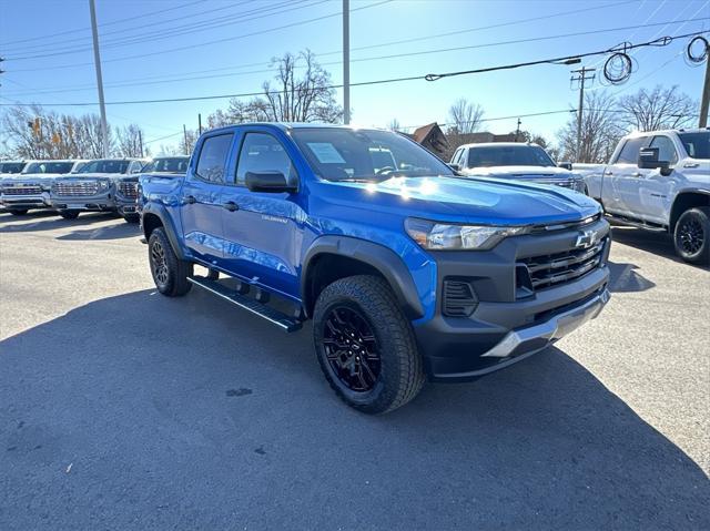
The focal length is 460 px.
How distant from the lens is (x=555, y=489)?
231 centimetres

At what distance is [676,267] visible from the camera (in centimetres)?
682

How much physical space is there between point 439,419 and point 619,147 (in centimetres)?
838

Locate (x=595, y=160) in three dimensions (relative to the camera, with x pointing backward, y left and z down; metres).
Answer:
(-50.88, -26.41, -11.59)

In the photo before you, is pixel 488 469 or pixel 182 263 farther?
pixel 182 263

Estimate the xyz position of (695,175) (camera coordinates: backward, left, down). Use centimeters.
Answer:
(-684, -502, -133)

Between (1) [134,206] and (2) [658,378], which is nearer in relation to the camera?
(2) [658,378]

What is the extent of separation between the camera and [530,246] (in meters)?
2.51

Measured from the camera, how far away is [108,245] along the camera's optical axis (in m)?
9.66

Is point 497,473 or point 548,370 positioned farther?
point 548,370

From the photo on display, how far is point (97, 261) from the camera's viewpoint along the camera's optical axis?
318 inches

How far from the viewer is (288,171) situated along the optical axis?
352 cm

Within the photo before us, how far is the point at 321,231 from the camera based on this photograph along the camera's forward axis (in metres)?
3.07

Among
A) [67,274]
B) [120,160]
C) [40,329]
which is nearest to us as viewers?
[40,329]

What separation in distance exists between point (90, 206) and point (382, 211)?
1328 cm

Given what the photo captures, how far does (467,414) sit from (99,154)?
80158 mm

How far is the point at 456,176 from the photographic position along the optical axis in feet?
12.9

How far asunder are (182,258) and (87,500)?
10.9 feet

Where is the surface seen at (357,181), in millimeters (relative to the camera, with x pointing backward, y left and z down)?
(-3328, -20, -606)

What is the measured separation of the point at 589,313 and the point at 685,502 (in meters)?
1.10

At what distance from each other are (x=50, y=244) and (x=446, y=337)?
10330 millimetres

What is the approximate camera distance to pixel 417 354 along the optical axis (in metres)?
2.70

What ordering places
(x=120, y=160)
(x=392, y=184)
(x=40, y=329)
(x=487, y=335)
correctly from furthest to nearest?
1. (x=120, y=160)
2. (x=40, y=329)
3. (x=392, y=184)
4. (x=487, y=335)
